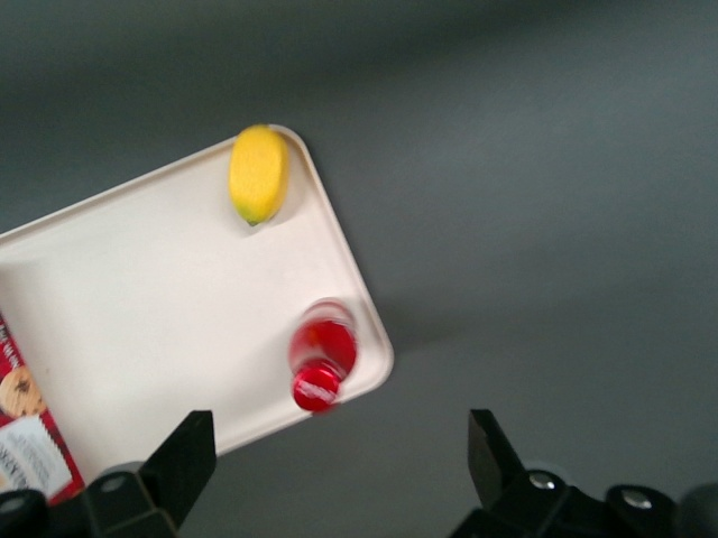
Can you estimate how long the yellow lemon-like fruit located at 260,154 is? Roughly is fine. 80 mm
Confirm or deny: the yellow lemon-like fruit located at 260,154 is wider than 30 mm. yes
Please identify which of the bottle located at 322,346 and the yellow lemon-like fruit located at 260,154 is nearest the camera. the bottle
